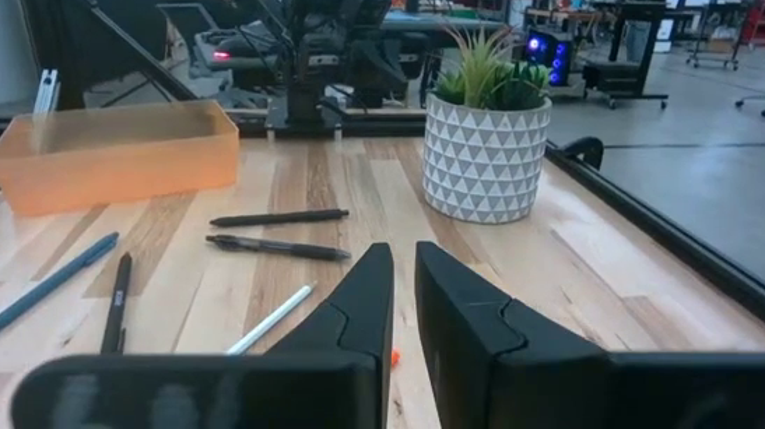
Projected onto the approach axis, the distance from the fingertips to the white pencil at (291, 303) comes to 20cm.
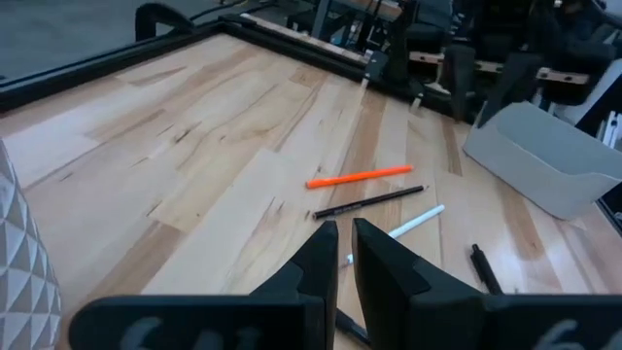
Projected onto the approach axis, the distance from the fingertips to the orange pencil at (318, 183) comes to 22cm.
